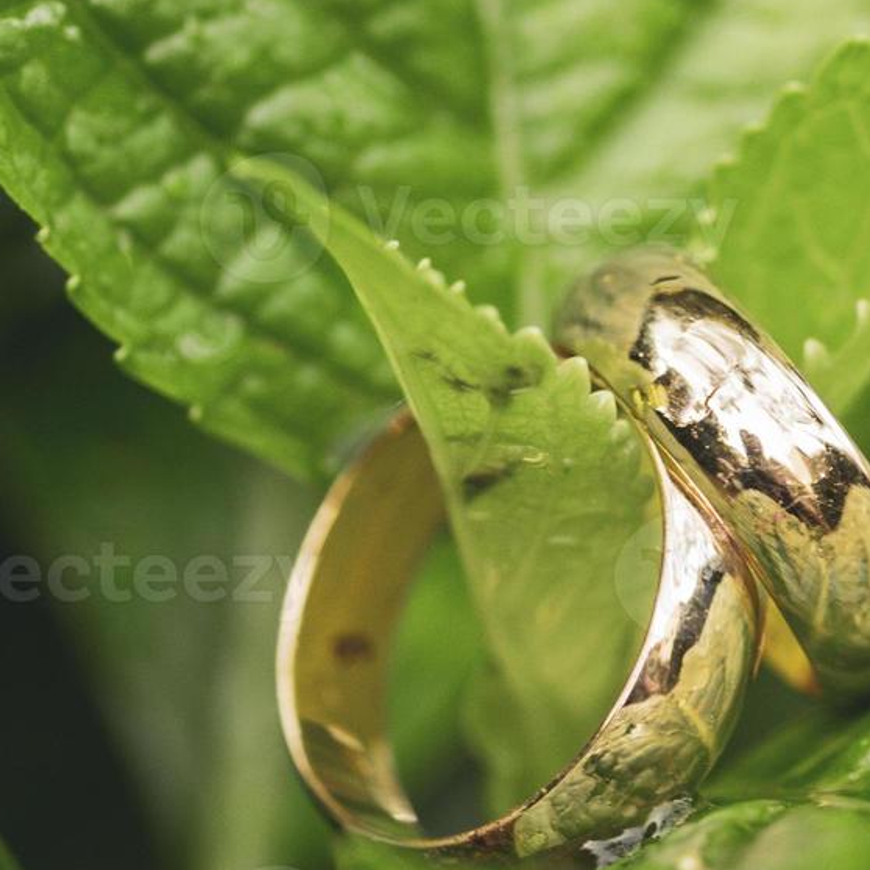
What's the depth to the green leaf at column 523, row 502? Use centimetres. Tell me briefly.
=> 10.3 cm.
